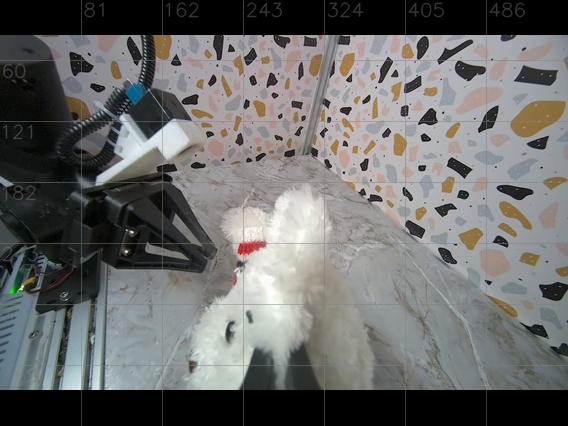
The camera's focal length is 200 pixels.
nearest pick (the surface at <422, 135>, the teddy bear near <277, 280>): The teddy bear near <277, 280>.
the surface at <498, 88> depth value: 16 inches.
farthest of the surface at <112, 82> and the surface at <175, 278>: The surface at <112, 82>.
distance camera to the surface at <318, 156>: 35 inches.
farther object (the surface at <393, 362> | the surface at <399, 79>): The surface at <399, 79>.
